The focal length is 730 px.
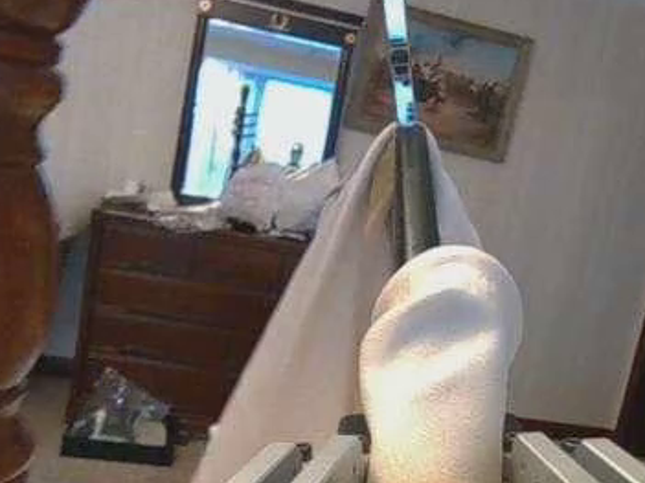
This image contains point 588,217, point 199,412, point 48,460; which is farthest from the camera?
point 588,217

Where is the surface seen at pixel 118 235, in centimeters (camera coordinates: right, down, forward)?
(-79.7, -2.0, 293.0)

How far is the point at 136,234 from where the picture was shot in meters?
2.936

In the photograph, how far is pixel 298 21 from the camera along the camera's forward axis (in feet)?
10.911

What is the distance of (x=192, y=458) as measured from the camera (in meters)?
2.855

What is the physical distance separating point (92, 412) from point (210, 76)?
1527mm

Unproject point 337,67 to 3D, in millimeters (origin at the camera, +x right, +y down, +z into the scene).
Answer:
(73, -804, 3377)

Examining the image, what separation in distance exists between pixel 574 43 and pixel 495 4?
0.447 meters

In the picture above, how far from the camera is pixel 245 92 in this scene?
3353 mm

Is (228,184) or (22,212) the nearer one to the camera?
(22,212)

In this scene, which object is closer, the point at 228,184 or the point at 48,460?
the point at 48,460

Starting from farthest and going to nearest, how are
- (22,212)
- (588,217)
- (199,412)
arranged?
(588,217), (199,412), (22,212)

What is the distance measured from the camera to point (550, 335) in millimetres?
3730

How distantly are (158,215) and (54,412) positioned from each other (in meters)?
0.927

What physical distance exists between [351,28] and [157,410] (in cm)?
188.8

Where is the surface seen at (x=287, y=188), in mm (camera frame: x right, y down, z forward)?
(-145, -228, 3161)

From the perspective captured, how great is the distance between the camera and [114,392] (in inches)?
116.22

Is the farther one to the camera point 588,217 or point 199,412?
point 588,217

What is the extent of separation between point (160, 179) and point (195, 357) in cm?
88.3

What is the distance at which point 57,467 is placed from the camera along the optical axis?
2.624 m

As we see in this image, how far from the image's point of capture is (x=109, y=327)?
2.995m

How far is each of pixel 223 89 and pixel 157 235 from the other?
0.801 meters

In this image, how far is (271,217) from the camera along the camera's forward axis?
315.9 centimetres
